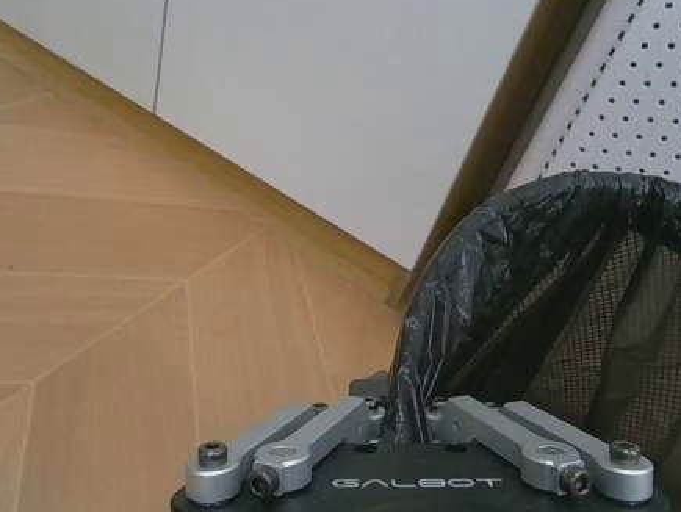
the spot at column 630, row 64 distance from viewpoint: 18.5 in.
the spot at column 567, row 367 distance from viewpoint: 10.6 in.
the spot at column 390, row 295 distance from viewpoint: 30.0 in.
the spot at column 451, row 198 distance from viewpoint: 25.0 in.
